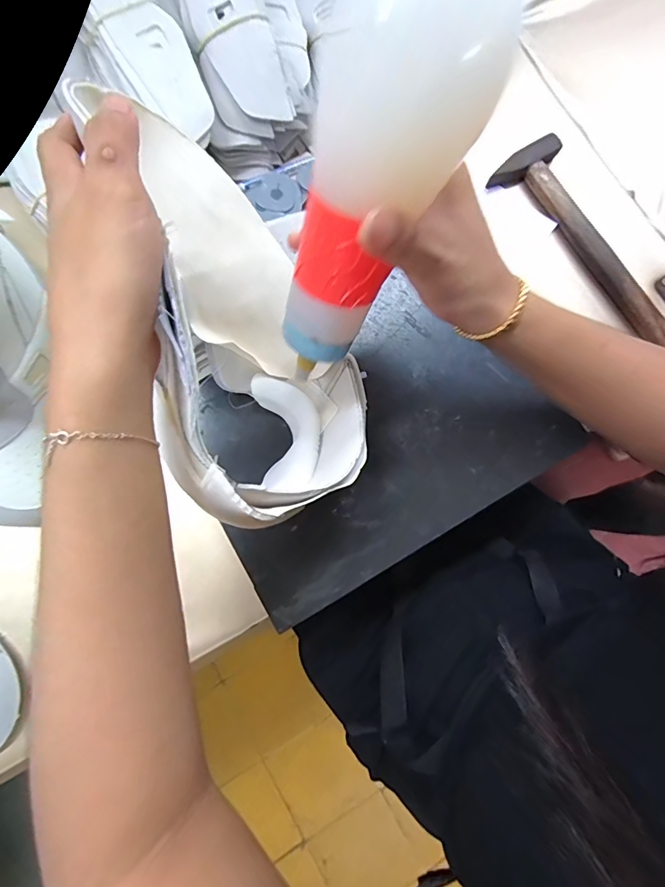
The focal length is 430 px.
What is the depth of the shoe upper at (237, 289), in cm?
27.8
